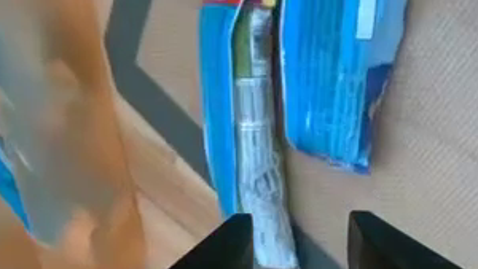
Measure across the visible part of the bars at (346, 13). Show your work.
Actual size ≈ 4.1 cm
Opposite edges: (280, 9), (406, 17)
Size in pixels = √((406 − 280)² + (17 − 9)²) = 126 px
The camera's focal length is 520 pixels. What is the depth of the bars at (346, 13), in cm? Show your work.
Depth = focal length × actual size / size in pixels = 520 × 4.1 / 126 = 16.9 cm
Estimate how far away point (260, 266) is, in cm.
23.8
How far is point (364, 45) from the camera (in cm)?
16.3
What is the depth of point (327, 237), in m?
0.23
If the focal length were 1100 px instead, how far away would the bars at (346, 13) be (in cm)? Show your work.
Depth = focal length × actual size / size in pixels = 1100 × 4.1 / 126 = 35.8 cm
